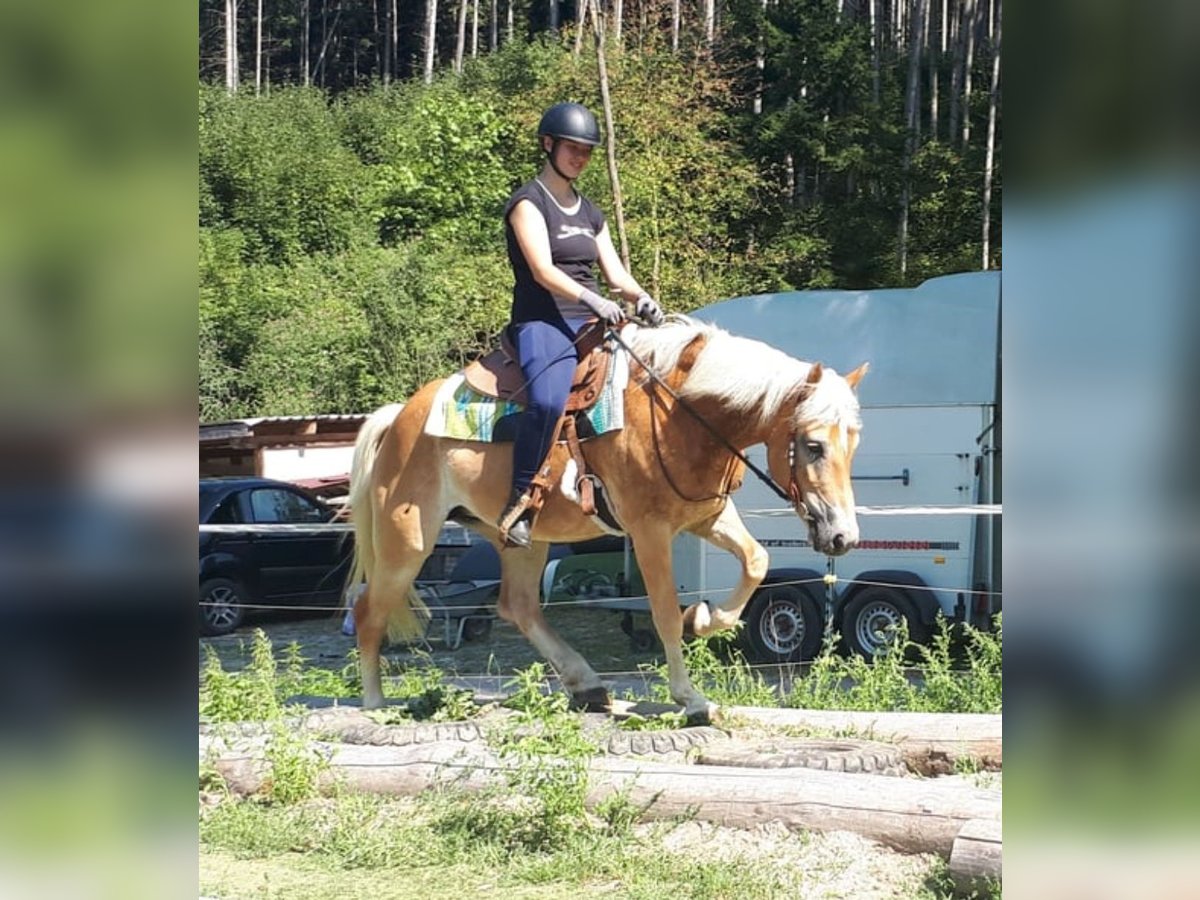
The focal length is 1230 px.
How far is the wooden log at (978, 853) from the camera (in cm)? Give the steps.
Opposite edges: (974, 818), (974, 884)
Real size ≈ 18.3 cm
Size in pixels = 884 - 818 = 66 px
Distance = focal length * real size / size in pixels = 1230 * 18.3 / 66 = 341.0 cm
